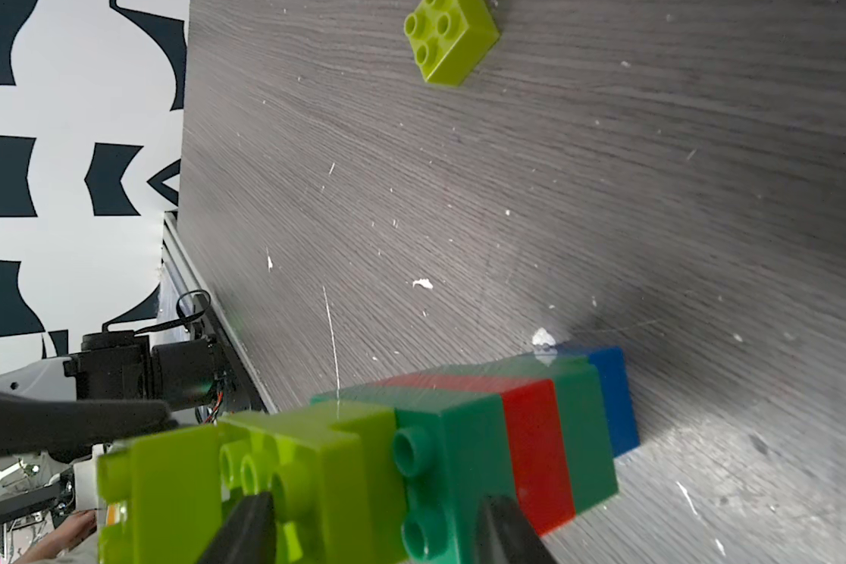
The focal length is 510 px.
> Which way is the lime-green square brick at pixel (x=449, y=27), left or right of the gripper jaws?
right
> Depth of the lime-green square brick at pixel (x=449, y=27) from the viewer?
about 212 millimeters
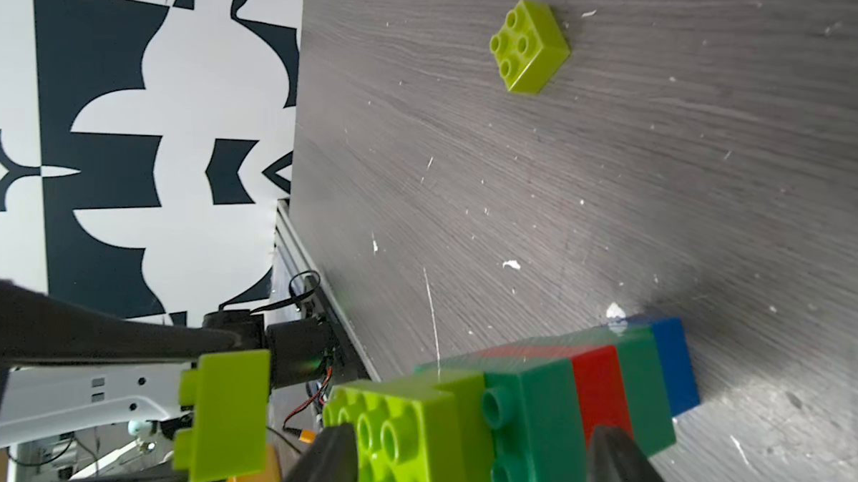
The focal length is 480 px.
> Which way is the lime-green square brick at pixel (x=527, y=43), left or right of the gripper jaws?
right
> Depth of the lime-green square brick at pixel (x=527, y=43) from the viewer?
about 238 millimeters
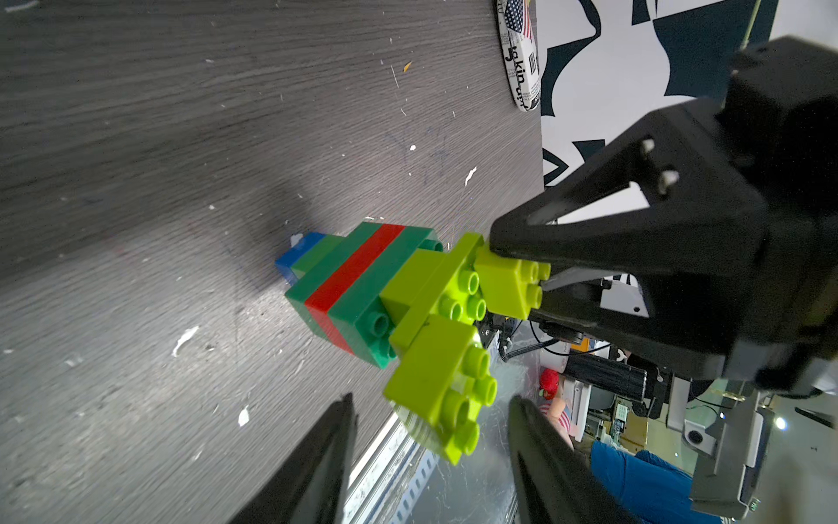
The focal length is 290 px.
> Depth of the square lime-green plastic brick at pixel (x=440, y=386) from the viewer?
about 89 millimeters
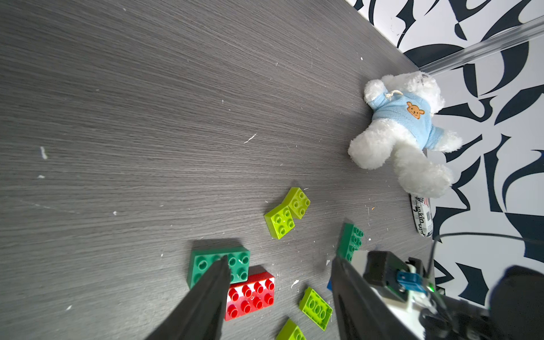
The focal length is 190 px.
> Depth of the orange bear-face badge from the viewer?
about 390 millimeters
